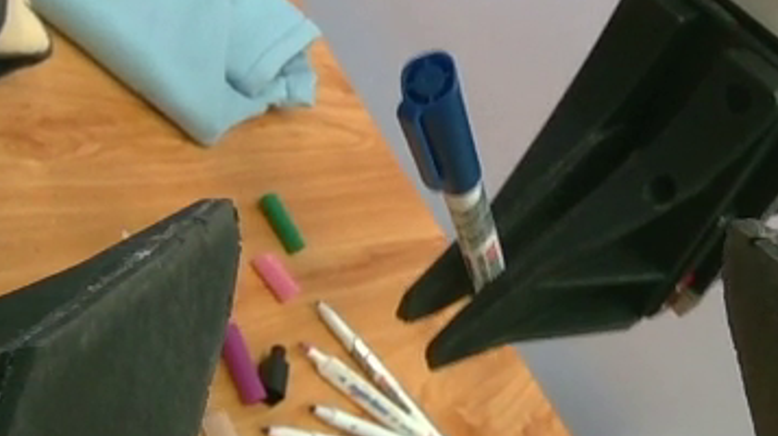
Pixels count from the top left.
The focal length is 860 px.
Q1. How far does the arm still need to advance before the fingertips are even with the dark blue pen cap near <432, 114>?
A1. Only counting the approach direction, the dark blue pen cap near <432, 114> is forward of the fingertip plane by 2.7 cm.

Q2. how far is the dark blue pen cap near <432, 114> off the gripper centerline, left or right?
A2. Compared with the fingertips, the dark blue pen cap near <432, 114> sits off to the side by 1.0 cm to the left.

